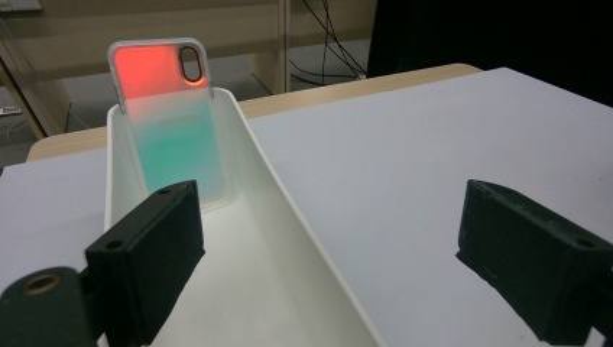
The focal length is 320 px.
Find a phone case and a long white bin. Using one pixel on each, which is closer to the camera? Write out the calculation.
Phone case: at (158, 67), depth ≈ 25.6 cm
Long white bin: at (266, 295), depth ≈ 22.9 cm
Compare the depths: 22.9 < 25.6
Closer to the camera: long white bin
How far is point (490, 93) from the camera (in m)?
0.572
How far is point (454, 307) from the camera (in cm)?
23.4
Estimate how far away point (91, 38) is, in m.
1.387
